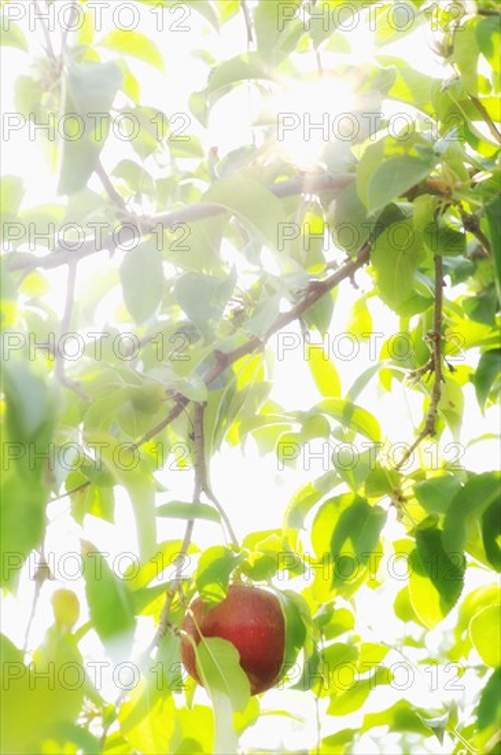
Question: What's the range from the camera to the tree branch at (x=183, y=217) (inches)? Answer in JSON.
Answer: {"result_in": 45.2}

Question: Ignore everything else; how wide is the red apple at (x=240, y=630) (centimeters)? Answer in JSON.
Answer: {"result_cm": 8.3}

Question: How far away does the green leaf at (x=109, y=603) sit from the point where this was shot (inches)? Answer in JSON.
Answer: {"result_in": 36.1}

